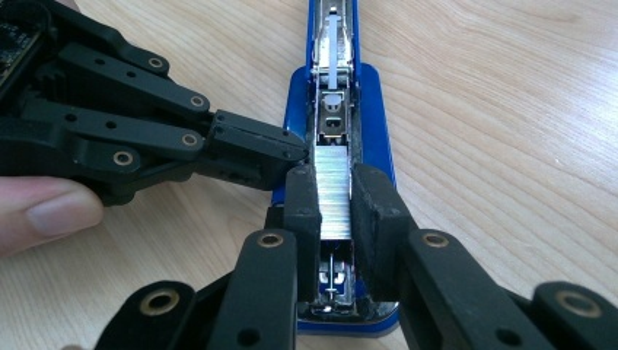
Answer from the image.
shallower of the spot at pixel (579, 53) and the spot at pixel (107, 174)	spot at pixel (107, 174)
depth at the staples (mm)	96
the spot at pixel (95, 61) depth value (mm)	108
